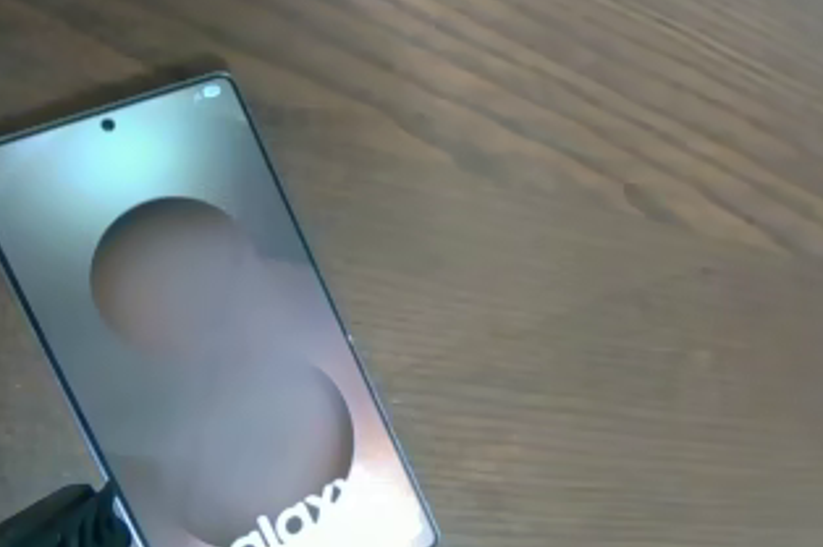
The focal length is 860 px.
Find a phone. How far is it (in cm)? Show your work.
Position in the image: (132, 208)
Edges: (83, 429), (333, 309)
Apparent size = √((333 − 83)² + (429 − 309)²) = 277 px
Physical size ≈ 7.5 cm
Distance = focal length × physical size ÷ apparent size = 860 × 7.5 ÷ 277 = 23.3 cm
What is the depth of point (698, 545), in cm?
35.0
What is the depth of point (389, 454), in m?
0.267
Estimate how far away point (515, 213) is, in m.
0.320
